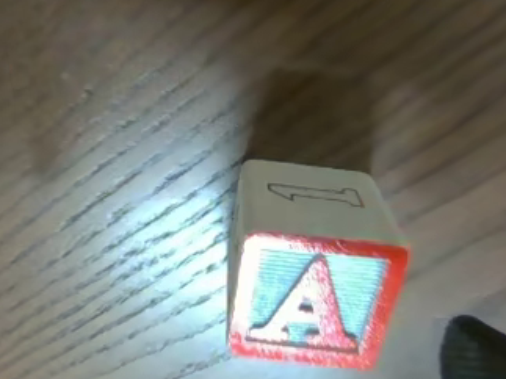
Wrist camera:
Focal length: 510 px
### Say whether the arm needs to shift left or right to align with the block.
right

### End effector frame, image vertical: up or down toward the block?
up

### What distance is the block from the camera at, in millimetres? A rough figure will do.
about 88 mm

